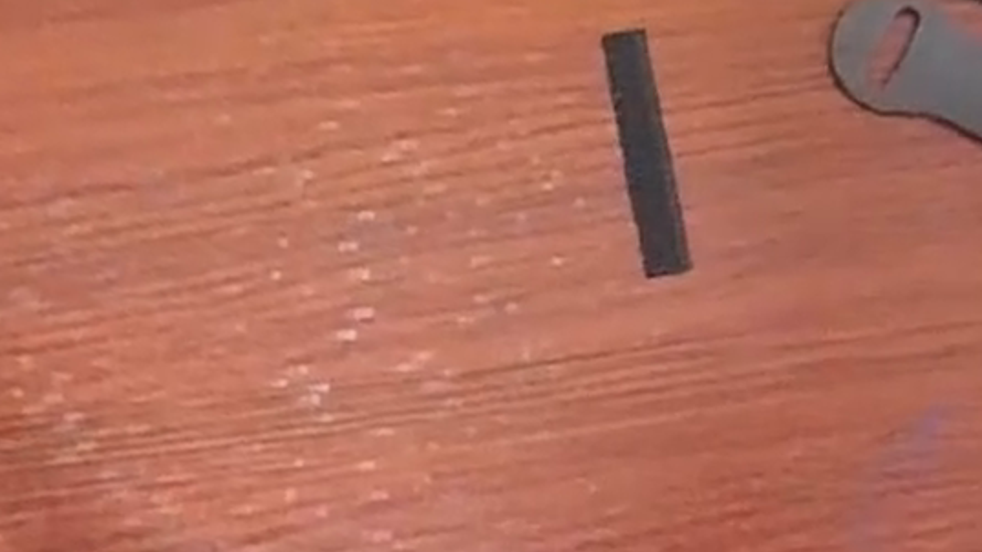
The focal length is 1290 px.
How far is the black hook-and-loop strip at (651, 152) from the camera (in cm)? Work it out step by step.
Edge pixels: (623, 30), (668, 276)
True size ~ 5.3 cm
Size in pixels = sqrt((668 - 623)**2 + (276 - 30)**2) = 250 px
Depth = focal length * true size / size in pixels = 1290 * 5.3 / 250 = 27.3 cm
